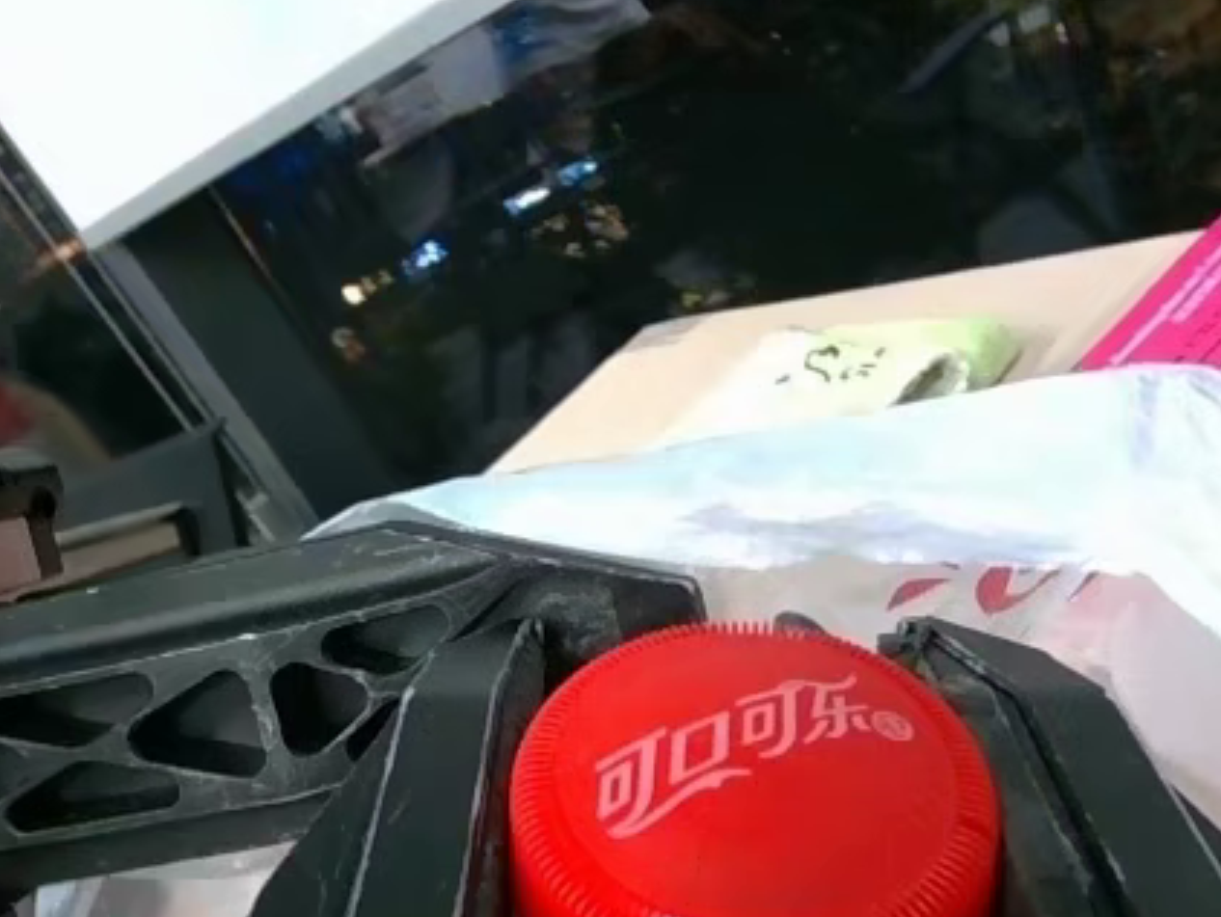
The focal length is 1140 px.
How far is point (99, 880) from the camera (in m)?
0.109
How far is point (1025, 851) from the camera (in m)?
0.066
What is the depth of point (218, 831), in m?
0.099
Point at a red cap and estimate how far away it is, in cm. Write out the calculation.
Position in the image: (756, 875)
Edge pixels: (514, 854), (991, 913)
Span in pixels = √((991 − 514)² + (913 − 854)²) = 481 px
Physical span ≈ 2.8 cm
Distance = focal length × physical span / span in pixels = 1140 × 2.8 / 481 = 6.6 cm
